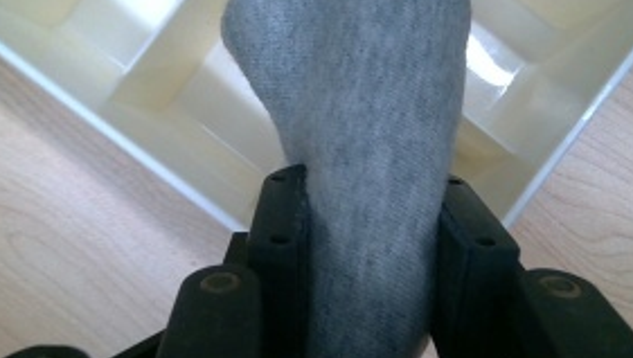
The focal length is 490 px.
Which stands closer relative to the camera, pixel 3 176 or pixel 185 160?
pixel 185 160

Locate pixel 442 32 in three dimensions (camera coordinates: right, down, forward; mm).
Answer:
(22, -26, 86)

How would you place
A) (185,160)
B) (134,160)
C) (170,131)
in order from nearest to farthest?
(185,160), (170,131), (134,160)

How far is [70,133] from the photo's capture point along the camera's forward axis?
0.209m

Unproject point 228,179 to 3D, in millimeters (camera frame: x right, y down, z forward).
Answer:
(-32, 0, 179)

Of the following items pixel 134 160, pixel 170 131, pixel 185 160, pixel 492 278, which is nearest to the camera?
pixel 492 278

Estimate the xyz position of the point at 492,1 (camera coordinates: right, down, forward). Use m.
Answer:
(0.072, -0.073, 0.200)

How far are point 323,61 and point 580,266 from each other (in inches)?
6.56

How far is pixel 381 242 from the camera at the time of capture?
8.1 centimetres

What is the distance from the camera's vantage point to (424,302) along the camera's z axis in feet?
0.275

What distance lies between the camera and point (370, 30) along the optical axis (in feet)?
0.277

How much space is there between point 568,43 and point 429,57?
0.419ft

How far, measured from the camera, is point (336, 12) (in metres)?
0.087

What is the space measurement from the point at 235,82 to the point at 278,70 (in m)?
0.112

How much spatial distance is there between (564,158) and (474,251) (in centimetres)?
15.2

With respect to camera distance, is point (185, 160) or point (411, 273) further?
point (185, 160)

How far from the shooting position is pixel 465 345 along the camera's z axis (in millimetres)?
77

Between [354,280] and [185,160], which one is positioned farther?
[185,160]

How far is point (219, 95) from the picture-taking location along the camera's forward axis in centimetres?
20.4

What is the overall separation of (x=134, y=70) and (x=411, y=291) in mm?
121

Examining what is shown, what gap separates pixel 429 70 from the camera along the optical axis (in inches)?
3.36

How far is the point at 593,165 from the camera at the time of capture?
0.201 m
